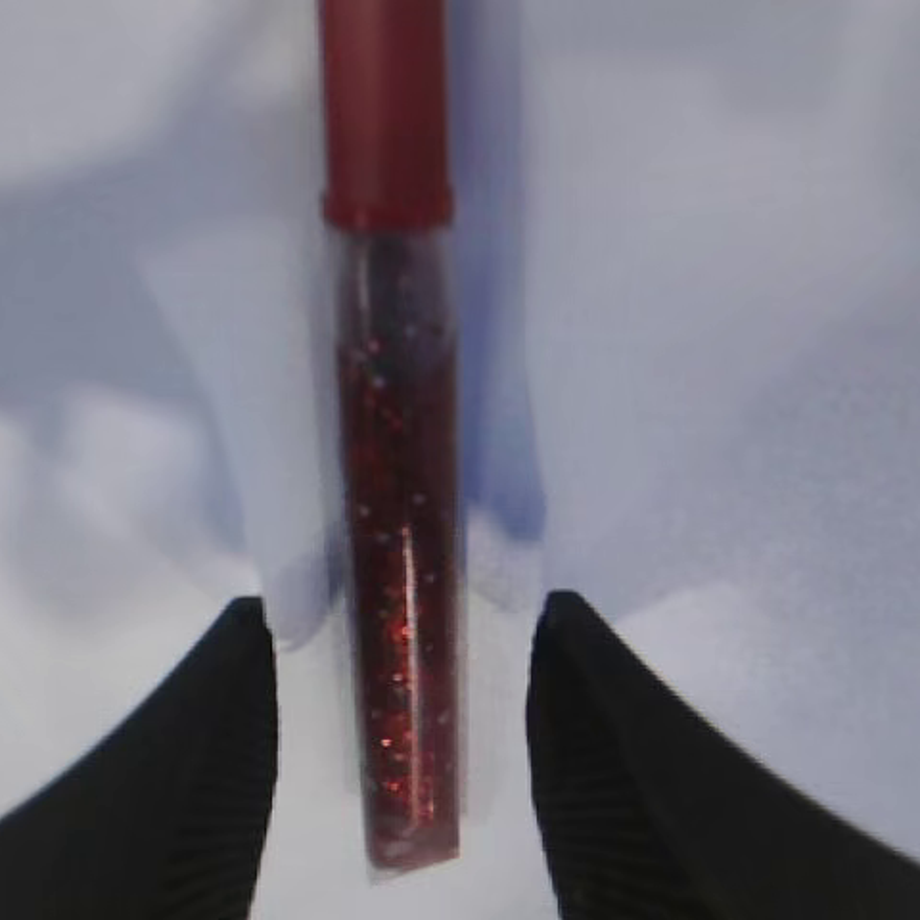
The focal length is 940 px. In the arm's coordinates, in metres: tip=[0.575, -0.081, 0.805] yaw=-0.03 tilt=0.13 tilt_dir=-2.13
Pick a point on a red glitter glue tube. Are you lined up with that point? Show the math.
Red glitter glue tube: at (397, 482)
Where the gripper would land: (397, 622)
Error right in the picture ≈ 0.000 m
Error up in the picture ≈ 0.023 m
Picture right, in the arm's axes = (cos(yaw), sin(yaw)) = (cos(-0.03), sin(-0.03)) = (1.000, -0.030)
Picture up, in the arm's axes = (-sin(yaw), cos(yaw)) = (0.030, 1.000)
Move = error right × picture right + error up × picture up = 0.000 × (1.000, -0.030) + 0.023 × (0.030, 1.000) = (0.001, 0.023) m
Target = tip + move = (0.575, -0.081) + (0.001, 0.023) = (0.576, -0.058) m
Length of the move = √(0.001² + 0.023²) = 0.023 m
Lined up (within 0.02 m)? 0.023 ≥ 0.02, so no
